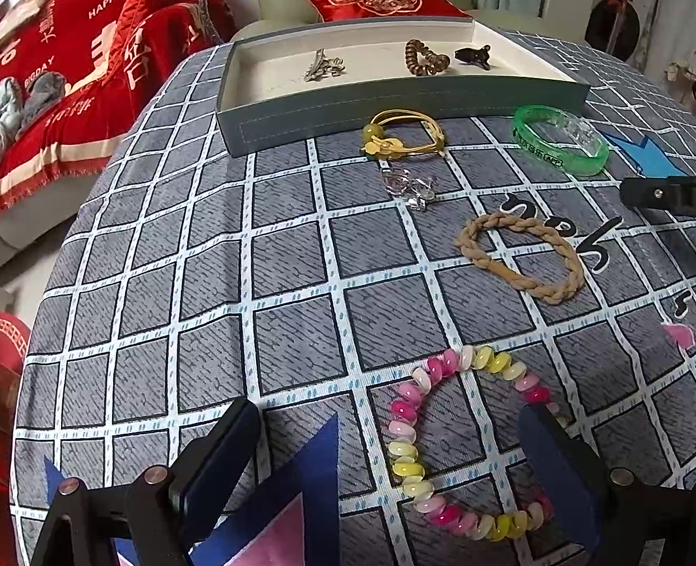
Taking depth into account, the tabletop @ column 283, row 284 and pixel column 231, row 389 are 0.050m apart.
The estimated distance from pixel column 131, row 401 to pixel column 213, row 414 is 0.045m.
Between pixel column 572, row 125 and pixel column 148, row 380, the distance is 0.316m.
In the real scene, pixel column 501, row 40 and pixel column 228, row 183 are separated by 0.335m, point to point.
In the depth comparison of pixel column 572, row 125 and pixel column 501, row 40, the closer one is pixel column 572, row 125.
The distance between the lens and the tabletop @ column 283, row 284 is 0.149m.
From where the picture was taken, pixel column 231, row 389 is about 0.123m away.
